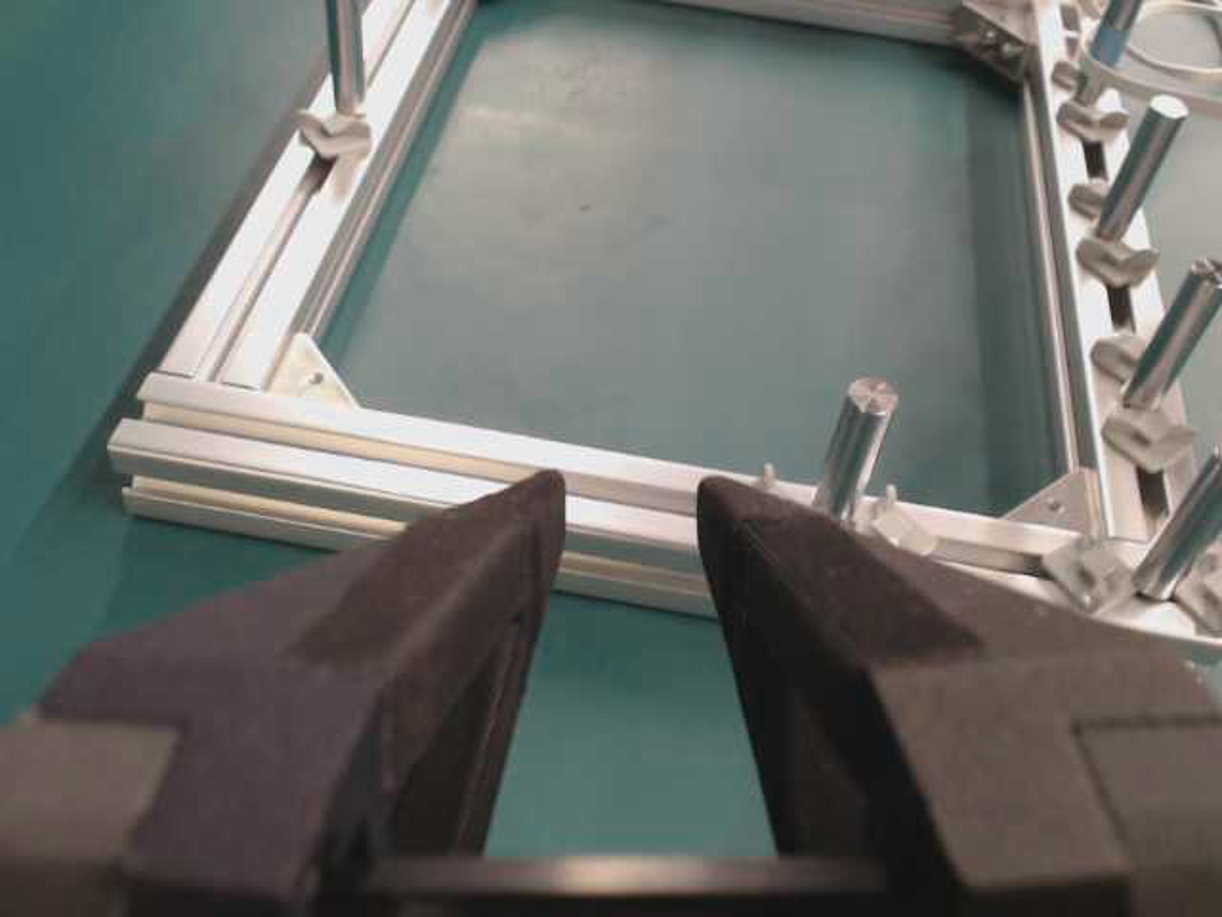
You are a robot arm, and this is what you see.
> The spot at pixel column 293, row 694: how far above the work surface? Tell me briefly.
It's 9.0 inches up.
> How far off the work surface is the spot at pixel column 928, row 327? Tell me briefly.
It's 0.0 inches up.
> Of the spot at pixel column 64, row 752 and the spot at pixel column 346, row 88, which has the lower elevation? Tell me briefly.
It's the spot at pixel column 346, row 88.
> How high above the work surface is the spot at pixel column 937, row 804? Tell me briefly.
It's 9.1 inches up.
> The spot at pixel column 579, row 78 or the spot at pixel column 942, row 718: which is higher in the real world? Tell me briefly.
It's the spot at pixel column 942, row 718.
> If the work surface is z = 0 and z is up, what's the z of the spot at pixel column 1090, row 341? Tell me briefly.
It's 1.0 inches up.
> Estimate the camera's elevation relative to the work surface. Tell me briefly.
The camera is at 11.2 inches.
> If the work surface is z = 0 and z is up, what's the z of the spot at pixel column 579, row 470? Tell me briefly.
Its height is 1.0 inches.
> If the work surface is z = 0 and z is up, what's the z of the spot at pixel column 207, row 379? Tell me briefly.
Its height is 0.8 inches.
